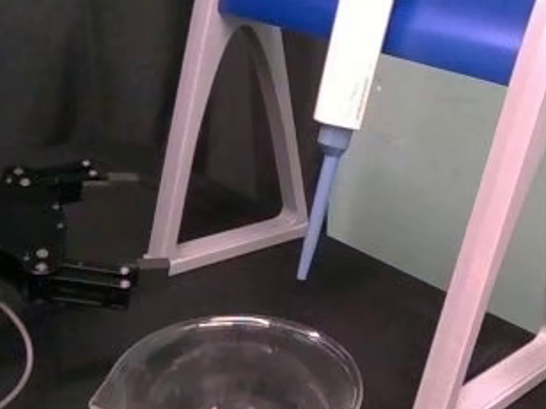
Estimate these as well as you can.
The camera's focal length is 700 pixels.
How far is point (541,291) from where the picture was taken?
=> roughly 82.8 centimetres
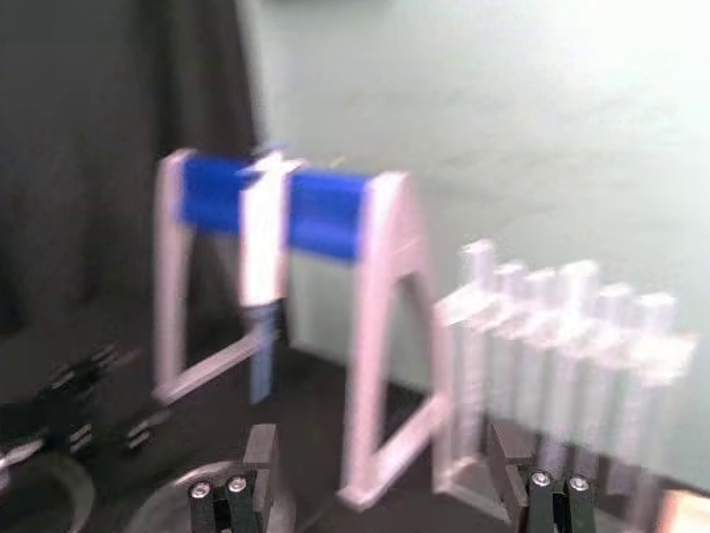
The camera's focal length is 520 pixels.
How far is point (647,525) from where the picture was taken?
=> roughly 41.6 centimetres
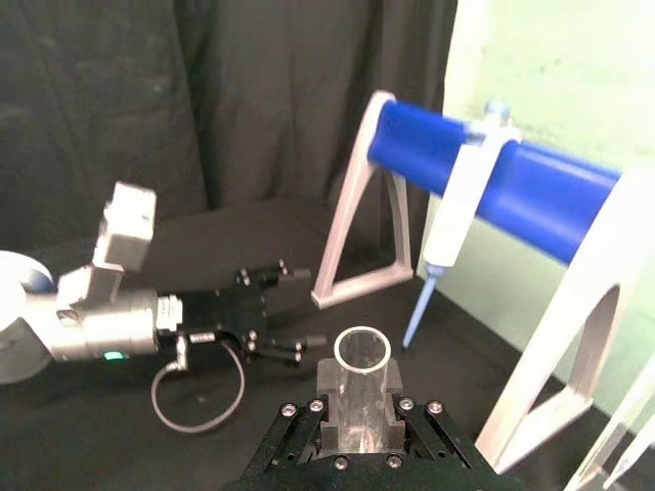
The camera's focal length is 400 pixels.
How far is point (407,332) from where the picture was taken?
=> roughly 40.6 centimetres
